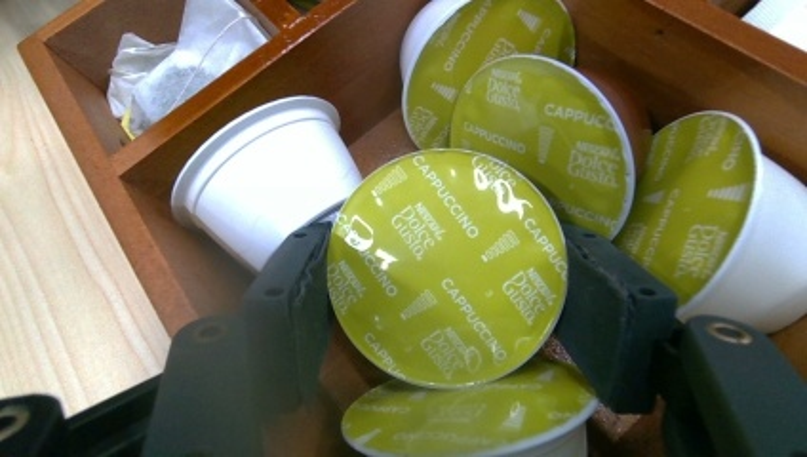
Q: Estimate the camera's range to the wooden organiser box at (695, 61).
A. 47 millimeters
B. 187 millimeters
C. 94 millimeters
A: C
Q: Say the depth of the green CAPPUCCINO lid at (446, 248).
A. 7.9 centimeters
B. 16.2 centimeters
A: A
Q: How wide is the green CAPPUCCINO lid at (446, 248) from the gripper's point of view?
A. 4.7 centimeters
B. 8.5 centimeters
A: A
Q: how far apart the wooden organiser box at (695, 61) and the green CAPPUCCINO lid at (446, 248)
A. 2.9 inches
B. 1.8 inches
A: A
